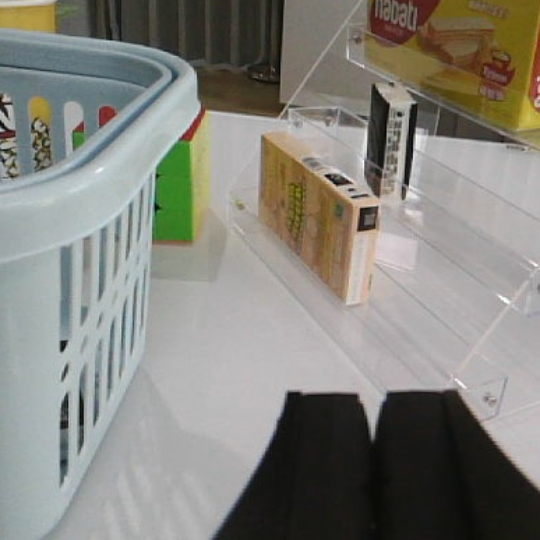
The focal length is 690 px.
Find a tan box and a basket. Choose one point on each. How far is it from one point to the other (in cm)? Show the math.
Tan box: pixel (323, 214), depth ≈ 51.4 cm
Basket: pixel (34, 244), depth ≈ 21.0 cm
Gap in the image plane ≈ 7.7 cm
Depth gap = 51.4 - 21.0 = 30.4 cm
Straight-line distance = sqrt(gap in the image plane^2 + depth gap^2) = sqrt(7.7^2 + 30.4^2) = 31.4 cm
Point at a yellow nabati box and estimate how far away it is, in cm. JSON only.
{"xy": [477, 35], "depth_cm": 47.1}
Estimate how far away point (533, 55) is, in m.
0.434
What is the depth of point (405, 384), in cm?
44.7
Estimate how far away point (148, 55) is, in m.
0.376
